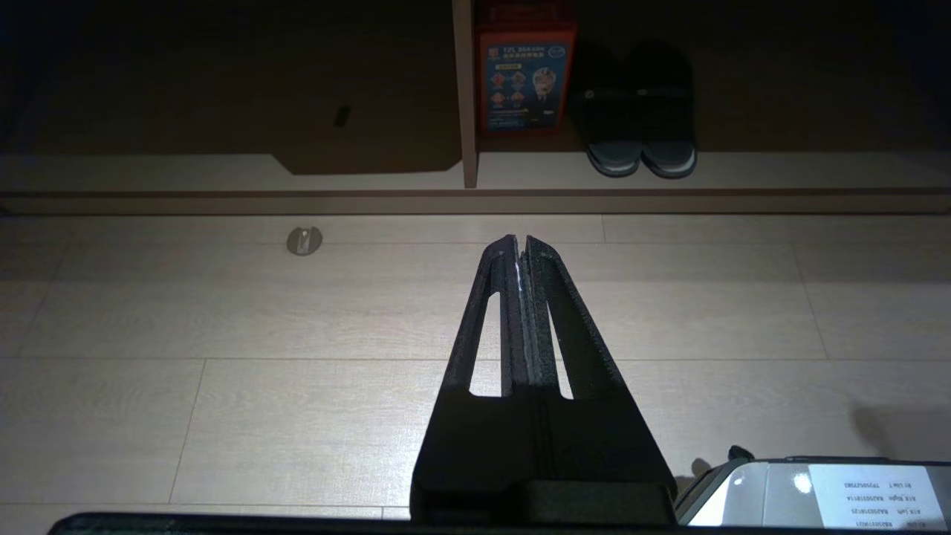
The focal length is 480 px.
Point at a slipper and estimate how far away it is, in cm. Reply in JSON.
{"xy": [658, 64], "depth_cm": 80.9}
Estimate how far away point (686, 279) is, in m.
0.76
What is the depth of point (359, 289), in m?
0.76
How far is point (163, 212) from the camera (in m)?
0.81
